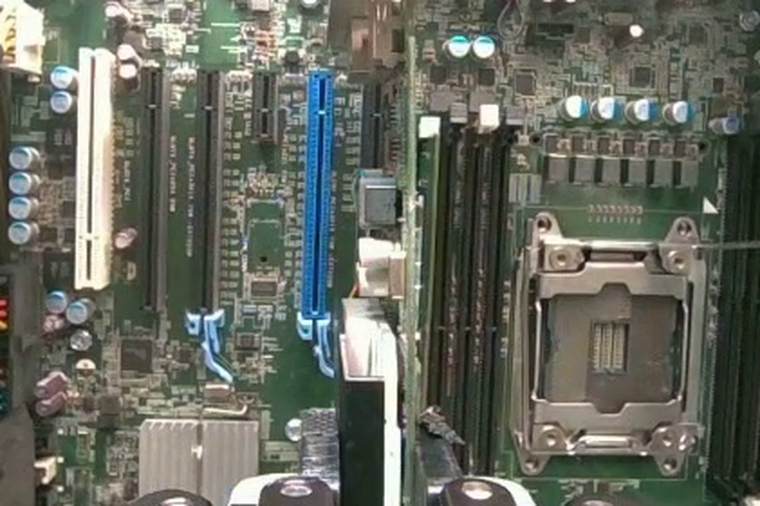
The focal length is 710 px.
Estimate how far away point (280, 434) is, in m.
0.274
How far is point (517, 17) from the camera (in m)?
0.268
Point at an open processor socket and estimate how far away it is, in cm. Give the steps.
Location: (609, 338)
Opposite edges: (605, 454), (610, 241)
Size in the image = sqrt((610 - 605)^2 + (454 - 241)^2) = 213 px
True size: about 8.3 cm
Depth = focal length * true size / size in the image = 710 * 8.3 / 213 = 27.7 cm
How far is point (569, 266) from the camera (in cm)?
27.1
